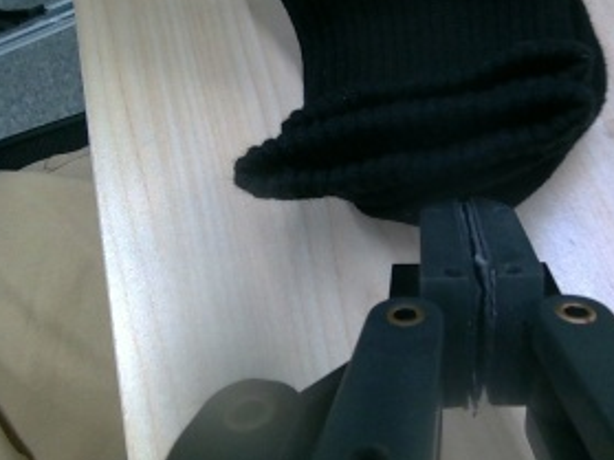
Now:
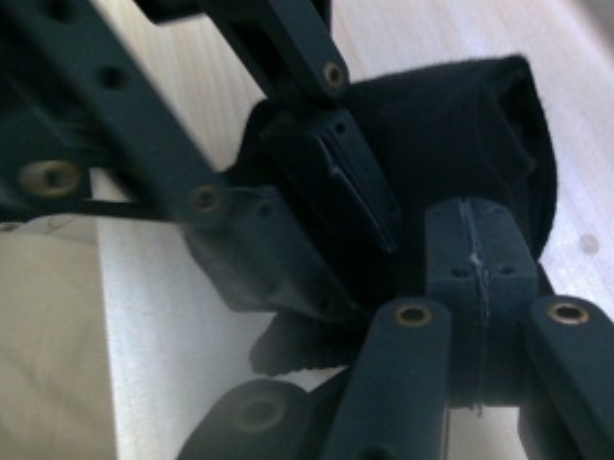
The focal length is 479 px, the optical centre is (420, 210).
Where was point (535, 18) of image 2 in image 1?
out of view
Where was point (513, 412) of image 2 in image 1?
hidden
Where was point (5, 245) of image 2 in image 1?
[1, 183]
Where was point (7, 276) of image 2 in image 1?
[2, 214]
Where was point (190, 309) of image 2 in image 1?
[189, 206]
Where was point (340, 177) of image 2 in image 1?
moved
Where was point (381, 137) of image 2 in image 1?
moved
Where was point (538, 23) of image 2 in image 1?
out of view
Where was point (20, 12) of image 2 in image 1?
out of view
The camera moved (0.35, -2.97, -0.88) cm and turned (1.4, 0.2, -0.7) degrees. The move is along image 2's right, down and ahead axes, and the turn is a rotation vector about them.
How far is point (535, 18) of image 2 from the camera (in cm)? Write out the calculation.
In image 1: out of view, so can't triangulate
Depth by eye ≈ 18.4 cm
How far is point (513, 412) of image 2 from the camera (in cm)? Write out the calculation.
In image 1: hidden, so can't triangulate
Depth by eye ≈ 12.8 cm
